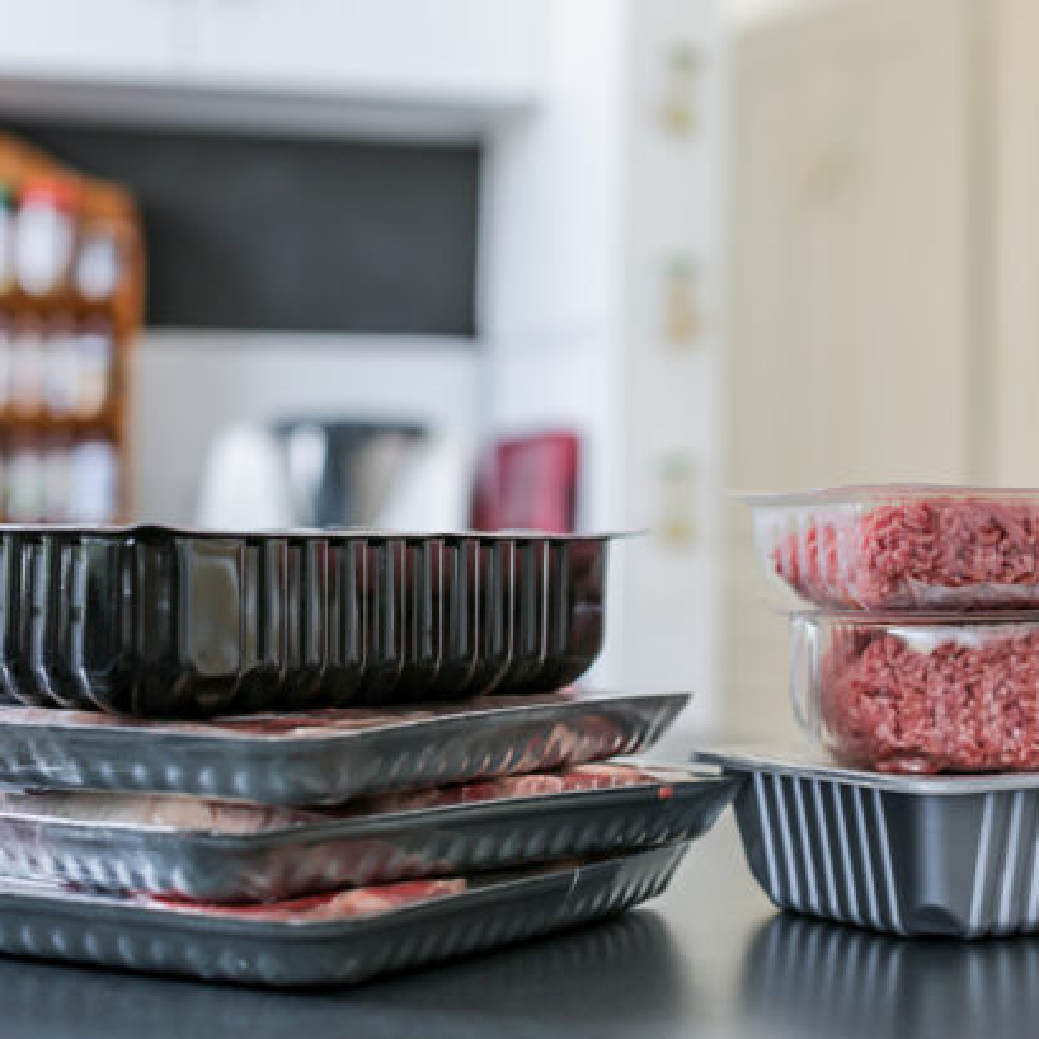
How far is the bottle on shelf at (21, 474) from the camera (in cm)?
275.4
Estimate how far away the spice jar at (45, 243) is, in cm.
274.8
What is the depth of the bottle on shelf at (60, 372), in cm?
273.8
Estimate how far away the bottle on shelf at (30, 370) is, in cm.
272.9
